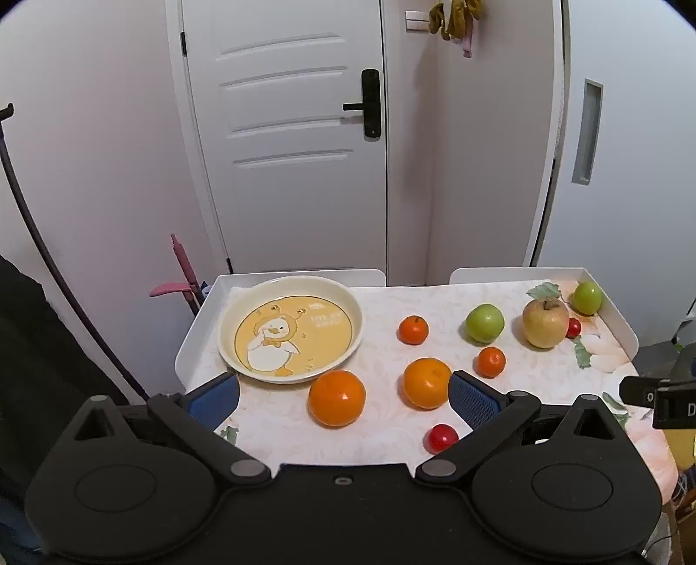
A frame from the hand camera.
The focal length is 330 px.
Which side is the large round orange at (337, 395) on compared to the green apple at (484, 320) in the image, right or left?
(a) right
(b) left
b
Estimate the width of the large round orange at (337, 395): is it above 2 centimetres?
(a) No
(b) Yes
b
Horizontally in the image, is the green apple on the left or the right of the plate at (286, 330)?
(a) right
(b) left
a
